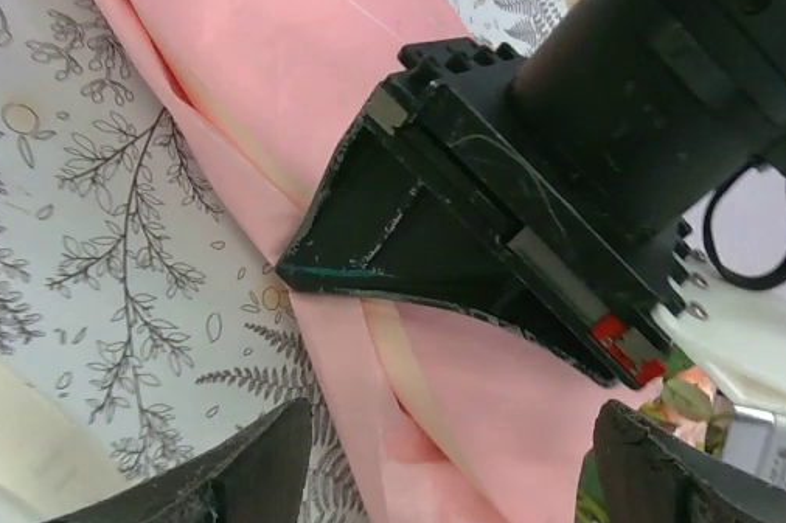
Operator: Which direction in the camera image, right or left, would you advise sending the gripper so it ends up nearer the cream gold-lettered ribbon near 24,447?
Robot: left
Operator: On a centred gripper, which side is a bumper pad against the cream gold-lettered ribbon near 24,447 least needed, left or right?
Robot: right
